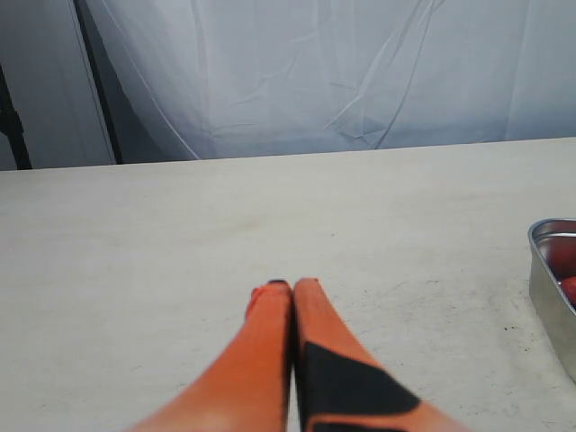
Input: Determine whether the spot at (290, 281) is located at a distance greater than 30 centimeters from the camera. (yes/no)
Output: Yes
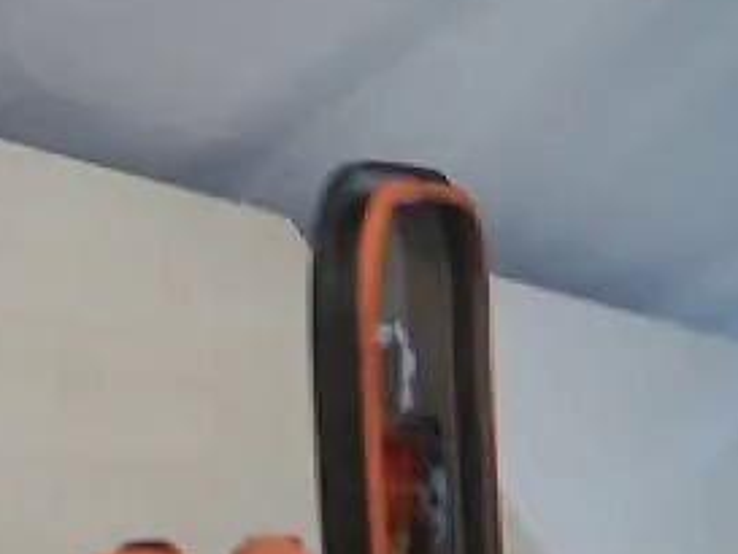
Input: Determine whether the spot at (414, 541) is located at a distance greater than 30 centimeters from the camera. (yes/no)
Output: Yes
